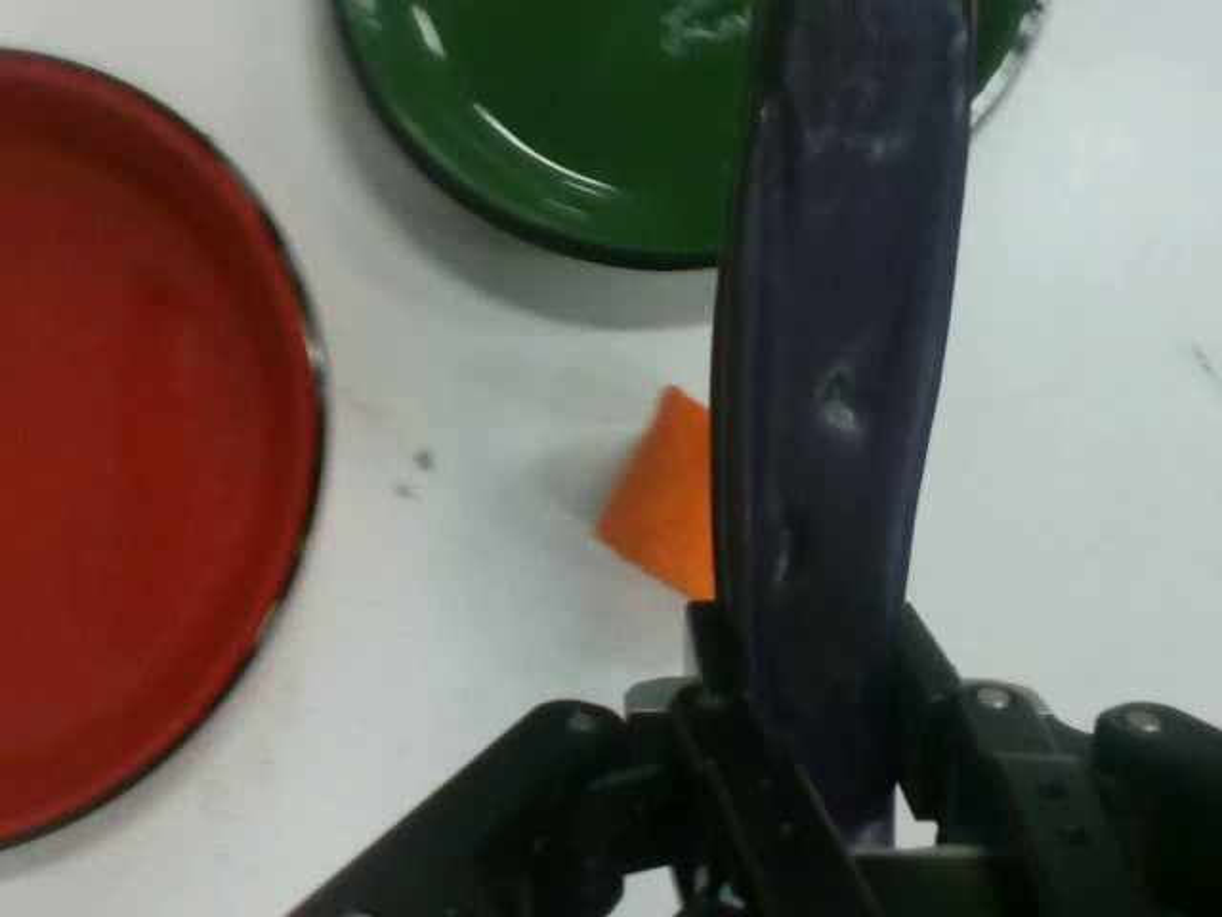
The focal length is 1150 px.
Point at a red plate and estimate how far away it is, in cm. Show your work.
Position in the image: (134, 440)
Opposite edges: (161, 107), (161, 759)
Span in pixels = 759 - 107 = 652 px
Actual span ≈ 19.1 cm
Distance = focal length · actual span / span in pixels = 1150 · 19.1 / 652 = 33.7 cm
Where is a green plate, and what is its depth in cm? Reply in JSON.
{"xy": [571, 117], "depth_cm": 36.5}
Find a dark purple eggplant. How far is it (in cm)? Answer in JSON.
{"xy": [842, 404], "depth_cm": 15.8}
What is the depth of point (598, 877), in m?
0.13
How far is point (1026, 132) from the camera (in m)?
0.37
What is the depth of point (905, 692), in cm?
15.9
